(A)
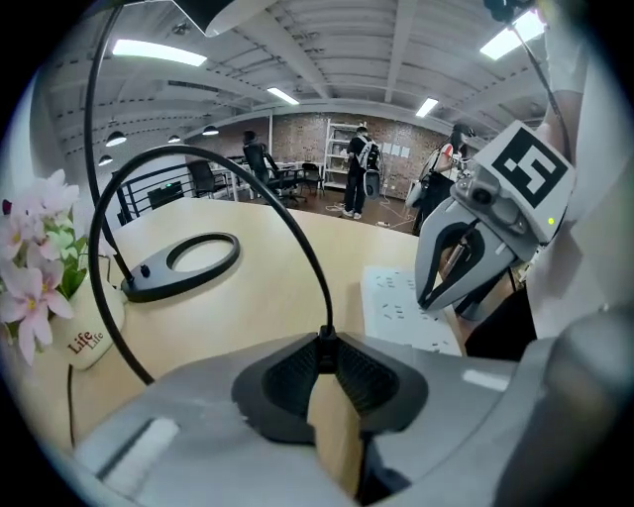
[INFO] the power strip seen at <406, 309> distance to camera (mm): 139
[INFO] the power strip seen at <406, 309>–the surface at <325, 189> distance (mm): 4418
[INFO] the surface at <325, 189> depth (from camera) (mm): 4091
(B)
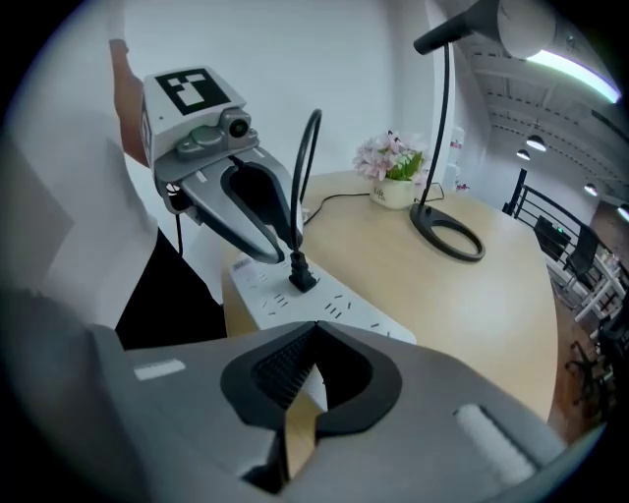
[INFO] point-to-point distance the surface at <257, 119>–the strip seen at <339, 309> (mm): 755
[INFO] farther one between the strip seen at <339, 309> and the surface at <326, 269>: surface at <326, 269>
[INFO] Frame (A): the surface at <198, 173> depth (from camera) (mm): 1948
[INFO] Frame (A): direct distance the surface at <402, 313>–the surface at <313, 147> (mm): 4831
